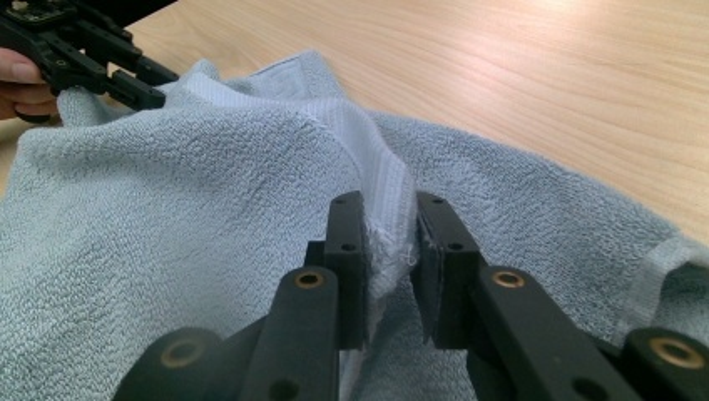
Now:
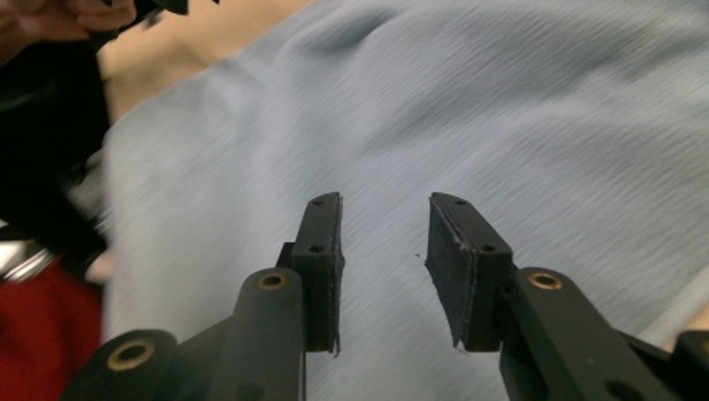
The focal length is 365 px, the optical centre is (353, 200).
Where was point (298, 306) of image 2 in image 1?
on the gripper
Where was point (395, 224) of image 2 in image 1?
hidden
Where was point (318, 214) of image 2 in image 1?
on the gripper
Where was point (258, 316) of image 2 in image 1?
on the gripper
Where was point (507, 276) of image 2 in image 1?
on the gripper
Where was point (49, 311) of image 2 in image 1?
out of view
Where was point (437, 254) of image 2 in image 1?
on the gripper
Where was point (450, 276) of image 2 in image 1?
on the gripper
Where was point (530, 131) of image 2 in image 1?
hidden
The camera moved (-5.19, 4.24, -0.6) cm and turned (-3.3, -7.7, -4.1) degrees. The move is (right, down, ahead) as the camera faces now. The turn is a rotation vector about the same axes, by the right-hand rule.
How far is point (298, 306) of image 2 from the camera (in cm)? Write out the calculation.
Match in image 1: it moves with the camera, so can't triangulate
Estimated depth ≈ 6.2 cm
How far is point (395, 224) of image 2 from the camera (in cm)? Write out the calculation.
Match in image 1: hidden, so can't triangulate
Estimated depth ≈ 18.2 cm
